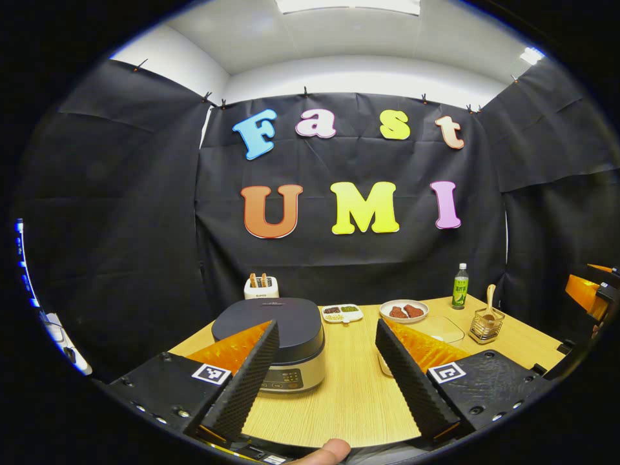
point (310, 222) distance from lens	996 millimetres
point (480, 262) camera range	781 millimetres
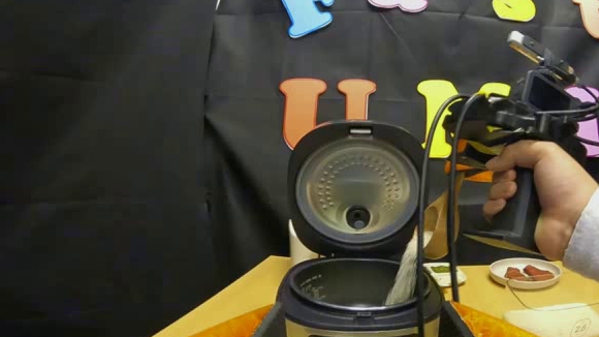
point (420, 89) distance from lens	1002 millimetres
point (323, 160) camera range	506 millimetres
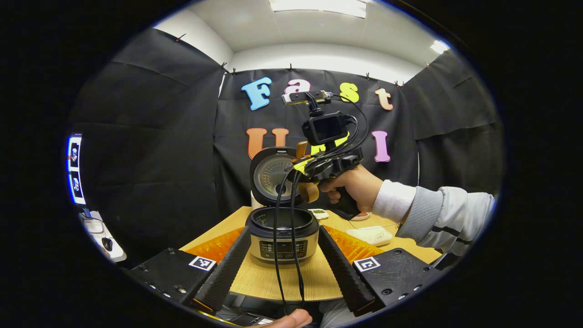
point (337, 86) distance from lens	1020 millimetres
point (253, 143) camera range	1046 millimetres
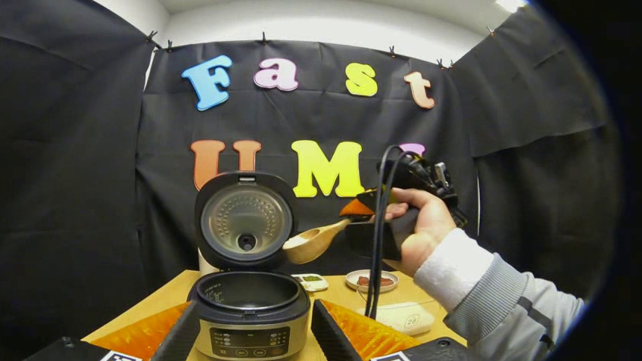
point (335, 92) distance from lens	1133 millimetres
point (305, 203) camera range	1061 millimetres
